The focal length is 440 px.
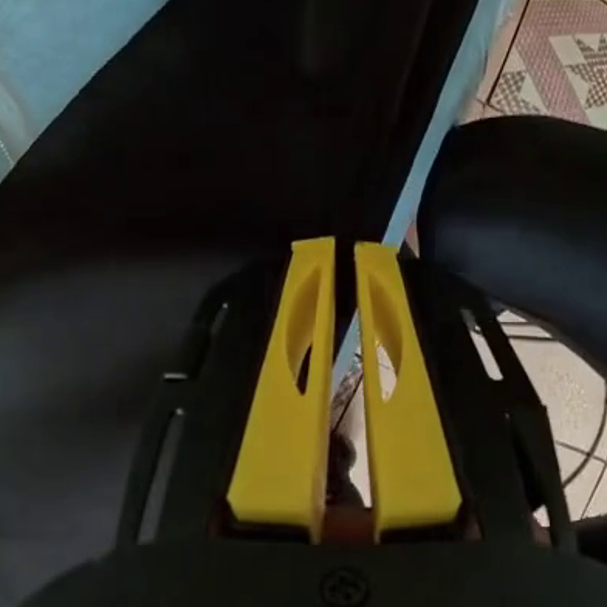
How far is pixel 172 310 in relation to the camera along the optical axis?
26.3cm

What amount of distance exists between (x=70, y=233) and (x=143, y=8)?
7.83 inches

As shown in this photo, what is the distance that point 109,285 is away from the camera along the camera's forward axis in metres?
0.264

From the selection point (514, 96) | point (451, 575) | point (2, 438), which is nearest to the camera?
point (451, 575)

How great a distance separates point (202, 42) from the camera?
283 millimetres

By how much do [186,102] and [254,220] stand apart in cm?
10.1

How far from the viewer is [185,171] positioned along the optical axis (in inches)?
10.74

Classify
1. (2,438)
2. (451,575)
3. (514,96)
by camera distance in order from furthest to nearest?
(514,96) → (2,438) → (451,575)

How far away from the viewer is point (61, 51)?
11.52 inches

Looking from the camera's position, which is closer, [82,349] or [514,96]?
[82,349]

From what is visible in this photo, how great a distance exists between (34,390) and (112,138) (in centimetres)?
17.6

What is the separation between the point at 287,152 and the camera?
27.5cm

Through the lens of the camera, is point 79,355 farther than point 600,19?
No

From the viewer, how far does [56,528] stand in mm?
247

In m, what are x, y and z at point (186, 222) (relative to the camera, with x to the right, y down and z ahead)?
(-0.075, -0.051, 0.269)

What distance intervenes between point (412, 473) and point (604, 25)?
5.139 ft

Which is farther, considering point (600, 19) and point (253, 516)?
point (600, 19)

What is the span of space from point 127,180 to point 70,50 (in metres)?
0.146

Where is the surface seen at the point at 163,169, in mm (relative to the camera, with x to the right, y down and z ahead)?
(-94, -87, 273)

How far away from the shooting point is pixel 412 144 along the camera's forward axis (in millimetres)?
280

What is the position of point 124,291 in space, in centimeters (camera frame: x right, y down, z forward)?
(-11.3, -0.6, 26.4)

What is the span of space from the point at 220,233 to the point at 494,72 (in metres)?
0.959

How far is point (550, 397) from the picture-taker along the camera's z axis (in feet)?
2.863
